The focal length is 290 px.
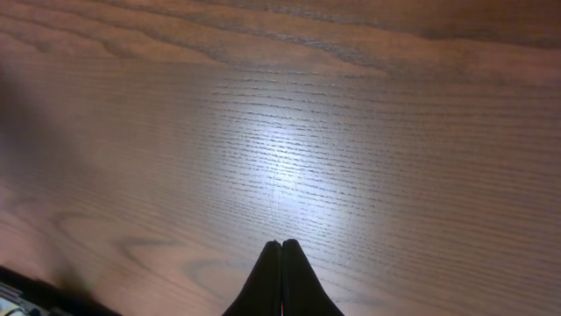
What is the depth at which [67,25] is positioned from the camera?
8.81 inches

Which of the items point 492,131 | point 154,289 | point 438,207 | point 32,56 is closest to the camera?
point 492,131

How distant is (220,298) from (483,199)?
26.6cm

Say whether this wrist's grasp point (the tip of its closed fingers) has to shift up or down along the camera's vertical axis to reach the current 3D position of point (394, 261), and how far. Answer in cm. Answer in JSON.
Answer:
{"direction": "down", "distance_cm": 4.2}

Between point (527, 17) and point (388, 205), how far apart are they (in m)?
0.121

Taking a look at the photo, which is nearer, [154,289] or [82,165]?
[82,165]

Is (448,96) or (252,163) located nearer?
(448,96)

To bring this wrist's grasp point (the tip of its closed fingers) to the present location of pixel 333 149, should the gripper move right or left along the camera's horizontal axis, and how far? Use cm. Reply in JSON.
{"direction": "right", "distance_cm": 3.7}

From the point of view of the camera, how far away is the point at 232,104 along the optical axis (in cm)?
20.1

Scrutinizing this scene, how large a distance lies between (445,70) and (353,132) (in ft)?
0.194

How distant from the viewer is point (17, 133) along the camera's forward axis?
31.4 centimetres

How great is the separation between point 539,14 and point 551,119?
51mm

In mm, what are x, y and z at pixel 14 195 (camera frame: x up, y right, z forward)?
(-52, -355, 380)

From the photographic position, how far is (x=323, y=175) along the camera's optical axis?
0.200 m

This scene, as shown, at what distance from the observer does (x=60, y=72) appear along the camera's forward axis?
0.816 ft

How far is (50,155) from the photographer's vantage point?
0.309 meters

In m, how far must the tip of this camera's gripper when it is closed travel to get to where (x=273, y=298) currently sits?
0.035

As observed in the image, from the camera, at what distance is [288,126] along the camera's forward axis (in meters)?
0.193

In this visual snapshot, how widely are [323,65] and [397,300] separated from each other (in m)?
0.189

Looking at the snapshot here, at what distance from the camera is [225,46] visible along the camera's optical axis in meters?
0.185

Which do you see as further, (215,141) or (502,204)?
(215,141)

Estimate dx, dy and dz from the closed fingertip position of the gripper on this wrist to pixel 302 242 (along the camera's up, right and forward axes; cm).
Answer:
(-3.5, 2.1, 13.8)

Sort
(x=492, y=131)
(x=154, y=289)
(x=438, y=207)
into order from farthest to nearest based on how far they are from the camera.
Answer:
(x=154, y=289)
(x=438, y=207)
(x=492, y=131)

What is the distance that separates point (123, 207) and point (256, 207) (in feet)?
0.535

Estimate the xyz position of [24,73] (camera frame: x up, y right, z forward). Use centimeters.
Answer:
(7.9, -23.9, 26.6)

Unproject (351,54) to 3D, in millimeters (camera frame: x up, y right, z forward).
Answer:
(57, 42, 160)

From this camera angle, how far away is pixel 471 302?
20.1cm
